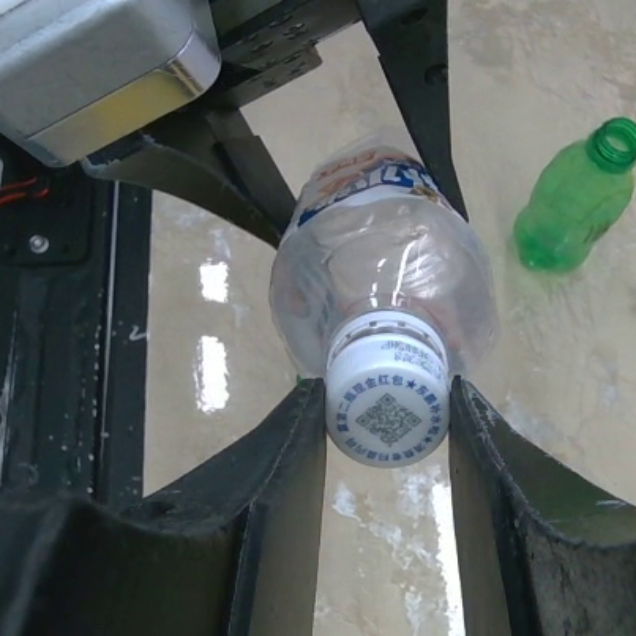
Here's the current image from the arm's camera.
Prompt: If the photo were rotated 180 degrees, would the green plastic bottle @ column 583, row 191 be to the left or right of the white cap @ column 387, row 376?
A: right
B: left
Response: B: left

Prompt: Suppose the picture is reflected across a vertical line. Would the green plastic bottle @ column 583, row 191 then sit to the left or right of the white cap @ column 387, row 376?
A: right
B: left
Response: B: left

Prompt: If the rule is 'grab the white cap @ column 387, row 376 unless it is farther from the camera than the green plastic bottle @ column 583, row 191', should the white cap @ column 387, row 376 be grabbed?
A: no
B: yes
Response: B: yes

